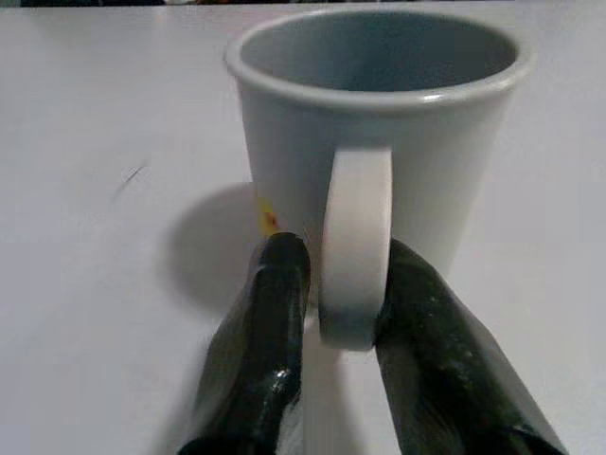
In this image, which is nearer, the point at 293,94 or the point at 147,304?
the point at 293,94

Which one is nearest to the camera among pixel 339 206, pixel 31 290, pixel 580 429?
pixel 339 206

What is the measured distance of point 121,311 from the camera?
14.1cm

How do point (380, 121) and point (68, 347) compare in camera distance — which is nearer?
point (380, 121)

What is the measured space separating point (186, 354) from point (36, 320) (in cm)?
6.1

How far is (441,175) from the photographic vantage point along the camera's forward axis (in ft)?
0.323

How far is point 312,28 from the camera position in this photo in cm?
13.7

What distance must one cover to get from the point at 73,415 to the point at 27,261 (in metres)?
0.081

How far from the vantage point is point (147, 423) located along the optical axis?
11.1cm

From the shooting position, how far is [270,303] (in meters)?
0.065

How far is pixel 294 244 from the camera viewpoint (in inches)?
3.20

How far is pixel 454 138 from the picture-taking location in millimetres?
92

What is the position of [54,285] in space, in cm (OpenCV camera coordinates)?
(-9.9, 2.5, 15.2)

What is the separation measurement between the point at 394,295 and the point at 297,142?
0.043 metres

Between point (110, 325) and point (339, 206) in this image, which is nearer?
point (339, 206)

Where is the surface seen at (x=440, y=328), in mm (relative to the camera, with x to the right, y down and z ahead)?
(22, 17, 62)

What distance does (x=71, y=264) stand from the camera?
6.28 inches

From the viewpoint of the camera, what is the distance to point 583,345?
126 mm

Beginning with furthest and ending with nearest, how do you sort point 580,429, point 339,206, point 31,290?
point 31,290
point 580,429
point 339,206

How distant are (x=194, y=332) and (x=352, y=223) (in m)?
0.086

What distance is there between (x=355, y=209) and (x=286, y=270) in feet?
0.058

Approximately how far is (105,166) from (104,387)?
0.135 meters

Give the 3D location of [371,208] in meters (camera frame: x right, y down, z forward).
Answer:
(0.013, -0.003, 0.073)
